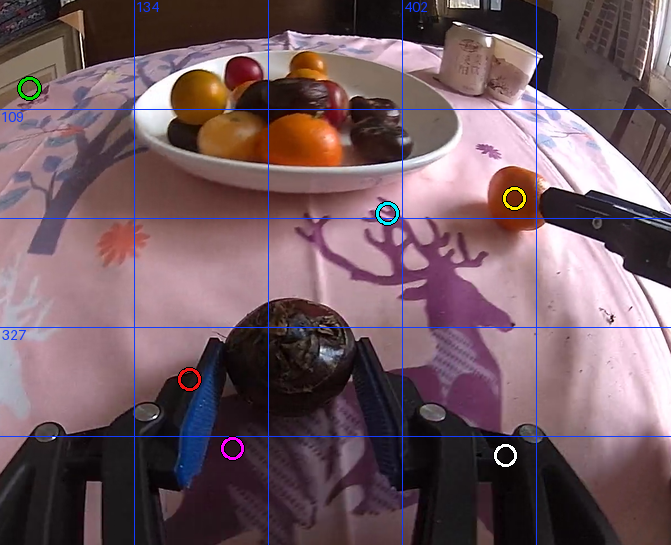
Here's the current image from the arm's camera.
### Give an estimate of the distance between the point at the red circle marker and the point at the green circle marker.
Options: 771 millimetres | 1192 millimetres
1192 millimetres

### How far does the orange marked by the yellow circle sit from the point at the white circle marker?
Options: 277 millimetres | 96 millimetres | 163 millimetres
163 millimetres

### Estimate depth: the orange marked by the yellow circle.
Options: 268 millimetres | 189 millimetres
189 millimetres

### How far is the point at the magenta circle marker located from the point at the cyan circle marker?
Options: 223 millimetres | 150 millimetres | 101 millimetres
150 millimetres

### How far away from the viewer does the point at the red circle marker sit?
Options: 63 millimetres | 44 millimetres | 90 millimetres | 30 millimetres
90 millimetres

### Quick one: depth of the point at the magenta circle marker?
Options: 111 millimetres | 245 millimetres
111 millimetres

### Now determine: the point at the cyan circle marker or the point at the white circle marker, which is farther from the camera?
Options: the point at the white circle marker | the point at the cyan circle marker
the point at the cyan circle marker

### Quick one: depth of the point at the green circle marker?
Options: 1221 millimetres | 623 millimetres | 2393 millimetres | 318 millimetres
623 millimetres

